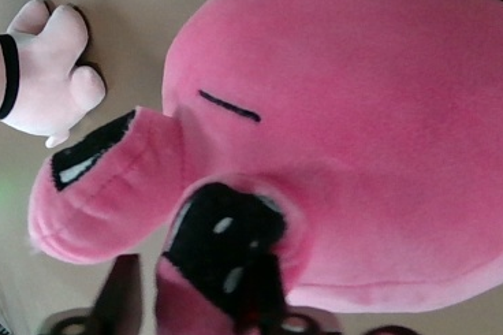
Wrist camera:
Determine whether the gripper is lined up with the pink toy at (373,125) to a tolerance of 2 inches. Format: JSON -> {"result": false}
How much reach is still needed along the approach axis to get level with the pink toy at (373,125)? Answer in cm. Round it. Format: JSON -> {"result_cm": 1}
